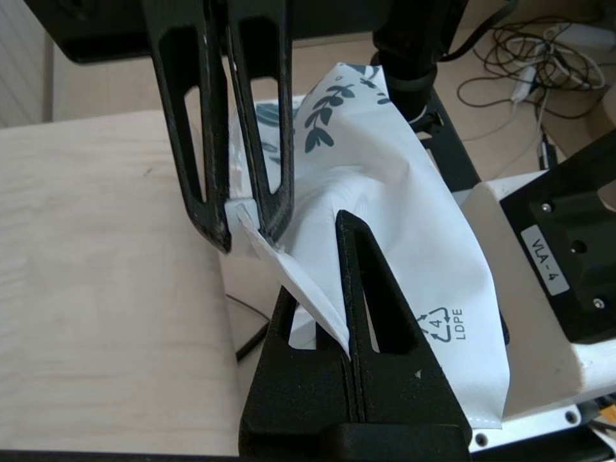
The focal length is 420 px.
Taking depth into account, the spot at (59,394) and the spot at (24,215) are 14.4 centimeters apart.
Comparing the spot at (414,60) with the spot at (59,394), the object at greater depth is the spot at (414,60).
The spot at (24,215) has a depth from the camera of 31.5 centimeters.
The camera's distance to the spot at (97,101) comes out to 138.9 centimeters.
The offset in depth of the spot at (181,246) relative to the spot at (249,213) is 20.5 centimeters.
